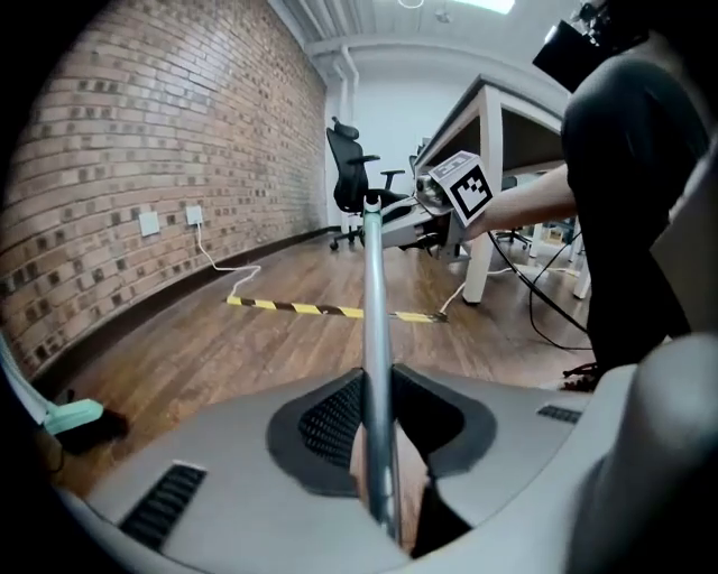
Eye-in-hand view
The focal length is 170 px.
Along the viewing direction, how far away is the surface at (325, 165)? Depth: 214.4 cm.
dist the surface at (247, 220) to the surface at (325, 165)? The distance is about 174.7 cm.
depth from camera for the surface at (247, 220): 98.3 cm.
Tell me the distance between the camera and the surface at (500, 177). I'd estimate 35.7 cm.
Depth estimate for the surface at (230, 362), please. 30.7 cm or so.
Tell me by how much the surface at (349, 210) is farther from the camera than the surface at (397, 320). 84.8 cm behind.
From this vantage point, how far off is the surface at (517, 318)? It's 44.3 cm away.
